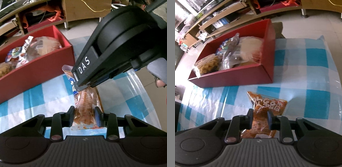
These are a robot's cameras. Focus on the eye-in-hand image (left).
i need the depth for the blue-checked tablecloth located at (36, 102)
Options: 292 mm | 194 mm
194 mm
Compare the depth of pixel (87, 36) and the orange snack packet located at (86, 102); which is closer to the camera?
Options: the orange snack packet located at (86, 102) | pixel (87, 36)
the orange snack packet located at (86, 102)
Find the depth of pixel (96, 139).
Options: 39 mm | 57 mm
57 mm
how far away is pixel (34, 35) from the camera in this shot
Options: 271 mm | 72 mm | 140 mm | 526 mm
271 mm
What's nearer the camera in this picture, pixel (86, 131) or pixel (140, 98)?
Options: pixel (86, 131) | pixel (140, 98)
pixel (86, 131)
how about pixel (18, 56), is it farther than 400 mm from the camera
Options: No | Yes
No
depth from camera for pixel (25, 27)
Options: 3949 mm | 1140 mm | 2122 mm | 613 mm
613 mm
